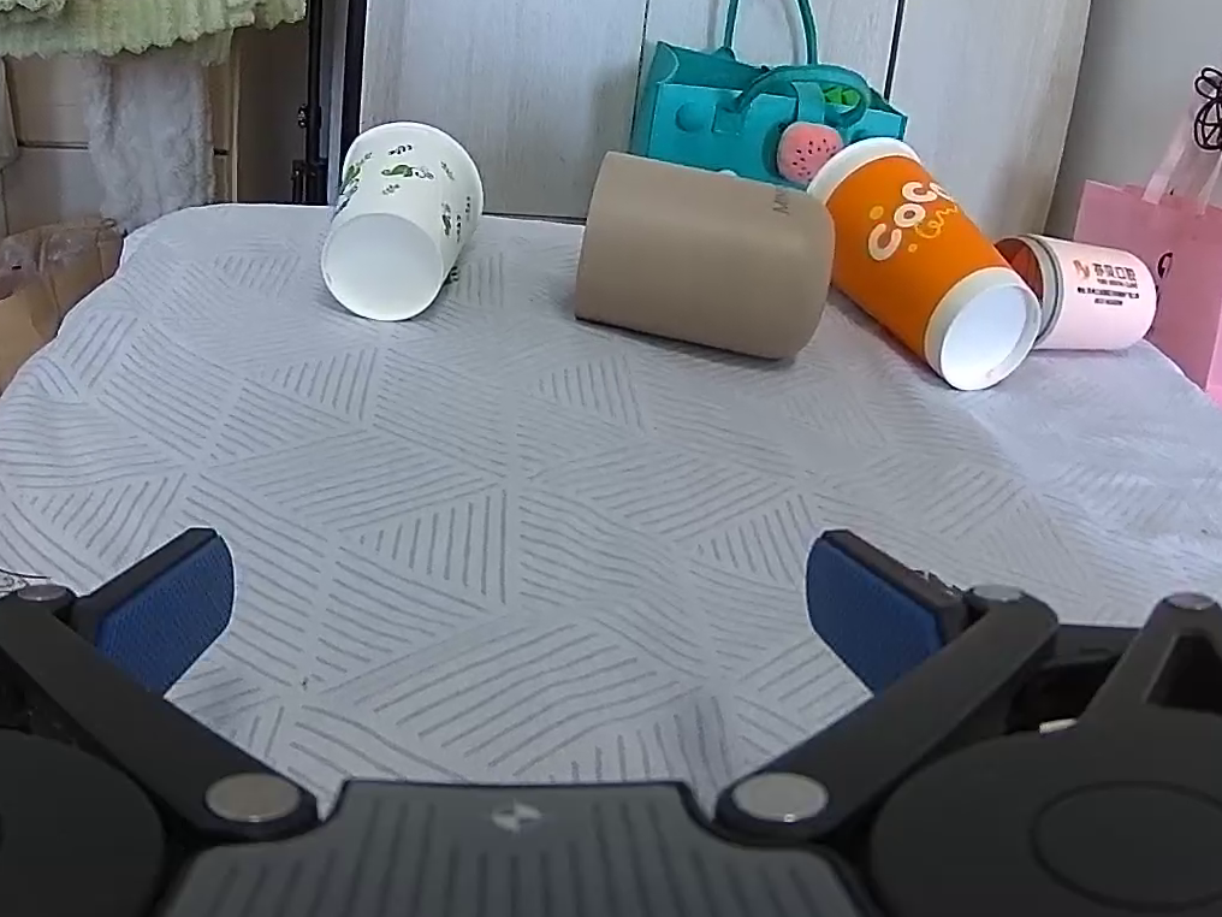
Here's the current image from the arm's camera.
Input: Is the tan cup seen at (689,255) wider than a width of 4.5 centimetres? (yes/no)
Output: yes
Input: To be at the orange cup seen at (909,255), must the white patterned cloth seen at (522,538) go farther from the camera or closer to it?
Output: farther
Input: Vertically in the frame, which direction is the white patterned cloth seen at (522,538) from the tan cup seen at (689,255): down or up?
Output: down
Input: With the wrist camera held in place, toward which side should the orange cup seen at (909,255) be moved to centre it horizontally in the image?
Output: left
